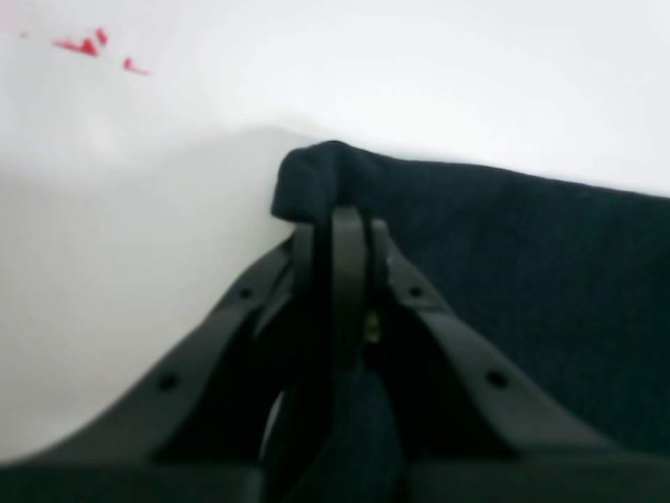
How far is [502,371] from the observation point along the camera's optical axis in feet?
0.212

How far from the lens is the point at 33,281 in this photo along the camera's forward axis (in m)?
0.108

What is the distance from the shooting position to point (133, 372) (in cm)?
11.0

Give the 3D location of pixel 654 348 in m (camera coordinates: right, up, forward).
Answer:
(0.118, -0.036, 0.137)

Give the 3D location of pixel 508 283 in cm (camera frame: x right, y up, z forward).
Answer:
(6.0, -1.1, 13.0)

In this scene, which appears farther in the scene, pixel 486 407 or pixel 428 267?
pixel 428 267

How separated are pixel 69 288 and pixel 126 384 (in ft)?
0.105

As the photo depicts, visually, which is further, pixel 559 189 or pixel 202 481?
pixel 559 189

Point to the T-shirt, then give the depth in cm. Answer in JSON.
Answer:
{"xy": [581, 279], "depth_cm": 13.5}

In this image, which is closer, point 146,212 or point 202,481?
point 202,481

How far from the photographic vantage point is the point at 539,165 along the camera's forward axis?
0.427 ft

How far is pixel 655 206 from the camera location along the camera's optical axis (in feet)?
0.452

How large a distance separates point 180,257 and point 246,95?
0.177 feet

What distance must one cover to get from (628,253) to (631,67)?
0.068m

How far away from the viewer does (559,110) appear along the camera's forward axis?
13.2cm

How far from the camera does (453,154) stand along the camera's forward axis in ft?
0.415

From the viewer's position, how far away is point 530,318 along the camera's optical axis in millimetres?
131

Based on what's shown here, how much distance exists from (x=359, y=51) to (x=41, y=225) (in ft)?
0.362
